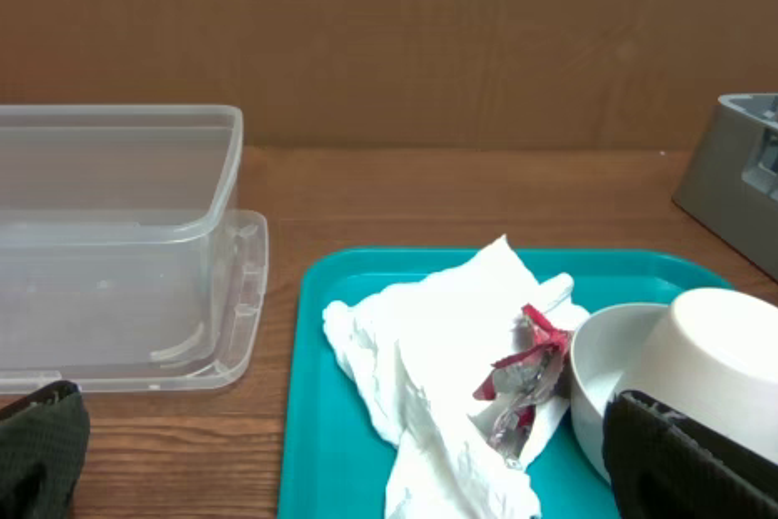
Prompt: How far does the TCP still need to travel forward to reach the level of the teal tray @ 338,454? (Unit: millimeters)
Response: It's 120 mm.

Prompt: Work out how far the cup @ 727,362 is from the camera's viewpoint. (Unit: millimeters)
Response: Somewhere near 215 mm.

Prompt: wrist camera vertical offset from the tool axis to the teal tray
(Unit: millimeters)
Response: Move 151 mm down.

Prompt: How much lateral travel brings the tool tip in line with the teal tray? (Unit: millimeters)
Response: Roughly 6 mm left for the teal tray.

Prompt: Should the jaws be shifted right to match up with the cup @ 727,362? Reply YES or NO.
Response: YES

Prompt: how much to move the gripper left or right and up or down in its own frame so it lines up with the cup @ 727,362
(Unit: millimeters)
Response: It's 152 mm right and 74 mm down.

